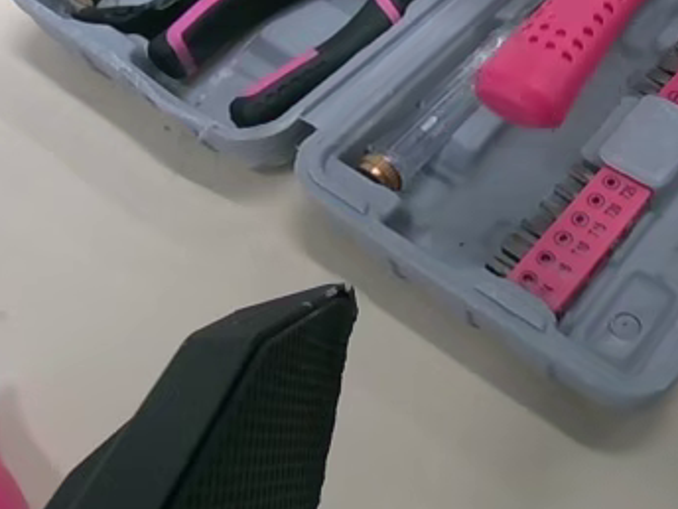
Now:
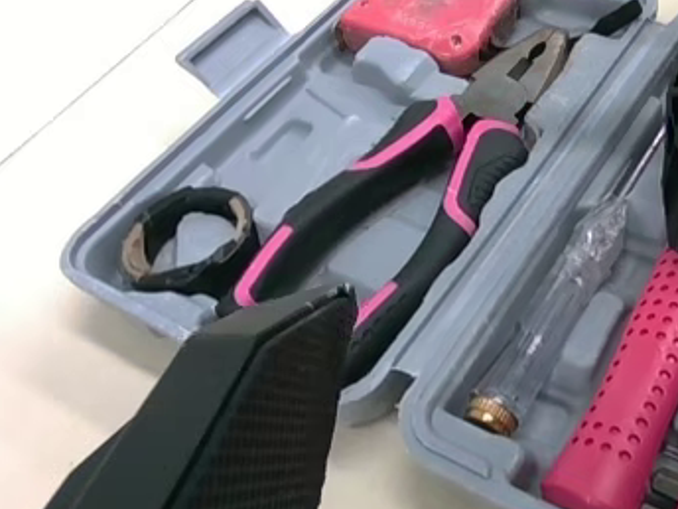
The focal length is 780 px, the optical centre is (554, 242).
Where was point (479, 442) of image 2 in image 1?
[363, 188]
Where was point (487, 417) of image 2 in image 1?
[375, 171]
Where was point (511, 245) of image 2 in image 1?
[427, 36]
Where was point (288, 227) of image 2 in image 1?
out of view
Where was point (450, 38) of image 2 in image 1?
out of view
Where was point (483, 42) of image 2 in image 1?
out of view
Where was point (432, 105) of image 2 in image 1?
out of view
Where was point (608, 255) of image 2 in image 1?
hidden
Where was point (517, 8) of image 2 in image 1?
out of view
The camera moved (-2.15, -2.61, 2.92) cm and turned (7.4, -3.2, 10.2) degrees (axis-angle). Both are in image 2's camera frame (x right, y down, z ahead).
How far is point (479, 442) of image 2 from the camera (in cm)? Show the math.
In image 1: (363, 188)
Lens distortion: small
Corrected for the turn = (363, 188) rotated by (-7.4, 3.2, -10.2) degrees = (411, 319)
Shift in y = 319 − 442 = -123 px
Pixels from centre = 319 − 242 = 77 px
Depth = (focal length × move down − pixels from centre × move ahead) ÷ shift = (780 × (-2.61) − 77 × 2.92) ÷ (-123) = (-2035.8 − 224.84) ÷ (-123) = -2260.64 ÷ (-123) = 18.4 cm
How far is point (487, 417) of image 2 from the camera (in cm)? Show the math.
In image 1: (375, 171)
Lens distortion: small
Corrected for the turn = (375, 171) rotated by (-7.4, 3.2, -10.2) degrees = (420, 300)
Shift in y = 300 − 417 = -117 px
Pixels from centre = 300 − 242 = 58 px
Depth = (focal length × move down − pixels from centre × move ahead) ÷ shift = (780 × (-2.61) − 58 × 2.92) ÷ (-117) = (-2035.8 − 169.36) ÷ (-117) = -2205.16 ÷ (-117) = 18.8 cm
